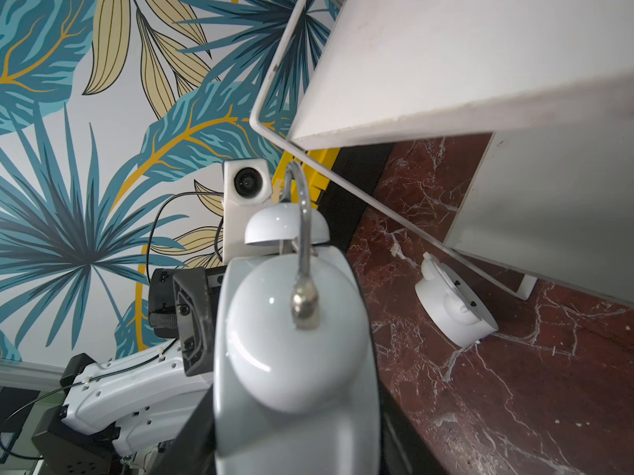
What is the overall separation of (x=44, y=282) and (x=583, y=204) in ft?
2.596

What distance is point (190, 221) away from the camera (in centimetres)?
59.9

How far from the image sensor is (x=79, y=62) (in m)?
0.444

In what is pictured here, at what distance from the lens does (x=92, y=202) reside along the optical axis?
0.500m

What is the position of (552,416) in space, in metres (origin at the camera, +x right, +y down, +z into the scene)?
(0.229, 0.164, 0.285)

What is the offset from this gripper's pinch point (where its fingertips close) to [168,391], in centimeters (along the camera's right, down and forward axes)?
(-16.9, 12.1, 21.0)

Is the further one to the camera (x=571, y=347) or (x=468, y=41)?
(x=571, y=347)

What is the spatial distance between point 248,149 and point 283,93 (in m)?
0.152

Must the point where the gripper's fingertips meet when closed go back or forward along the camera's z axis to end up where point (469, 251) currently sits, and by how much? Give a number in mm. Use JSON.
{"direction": "forward", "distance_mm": 136}

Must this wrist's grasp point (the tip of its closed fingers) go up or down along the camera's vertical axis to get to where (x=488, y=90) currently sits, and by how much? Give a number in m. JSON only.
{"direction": "up", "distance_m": 0.080}

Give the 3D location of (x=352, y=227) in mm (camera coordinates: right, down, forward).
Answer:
(76, -20, 599)

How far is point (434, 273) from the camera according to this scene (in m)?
0.307

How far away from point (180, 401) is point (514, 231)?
1.344ft

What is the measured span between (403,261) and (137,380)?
420 millimetres

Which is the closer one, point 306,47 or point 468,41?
point 468,41

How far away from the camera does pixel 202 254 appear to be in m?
0.629

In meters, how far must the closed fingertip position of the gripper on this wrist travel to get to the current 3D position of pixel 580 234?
0.200

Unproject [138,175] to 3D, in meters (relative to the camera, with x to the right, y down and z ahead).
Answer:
(-0.376, -0.121, 0.529)

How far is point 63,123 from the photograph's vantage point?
45.2 cm

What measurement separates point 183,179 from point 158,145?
79mm

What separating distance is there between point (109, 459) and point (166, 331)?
20.8 cm

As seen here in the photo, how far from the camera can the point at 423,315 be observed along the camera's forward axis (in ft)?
1.383

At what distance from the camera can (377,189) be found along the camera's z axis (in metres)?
0.602

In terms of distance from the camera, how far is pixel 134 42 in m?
0.478

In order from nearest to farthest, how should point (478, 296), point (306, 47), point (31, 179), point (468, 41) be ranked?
1. point (468, 41)
2. point (478, 296)
3. point (31, 179)
4. point (306, 47)

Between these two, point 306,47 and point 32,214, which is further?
point 306,47

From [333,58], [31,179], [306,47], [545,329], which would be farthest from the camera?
[306,47]
